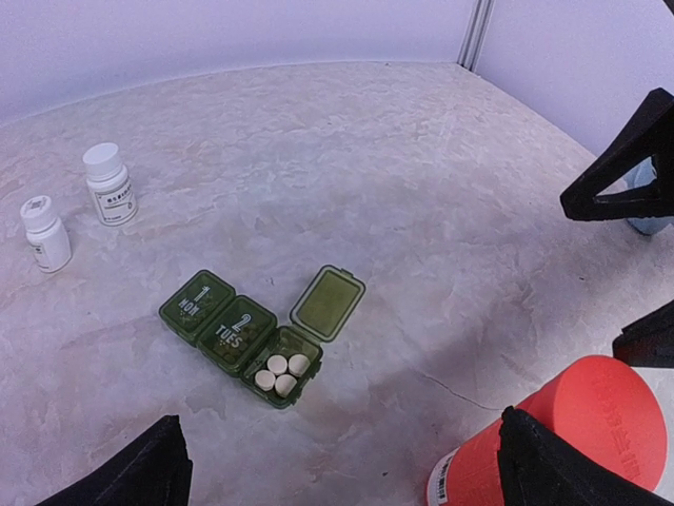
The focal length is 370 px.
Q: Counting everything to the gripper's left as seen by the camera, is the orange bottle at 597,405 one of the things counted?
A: no
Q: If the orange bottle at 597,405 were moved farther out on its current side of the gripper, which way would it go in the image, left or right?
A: right
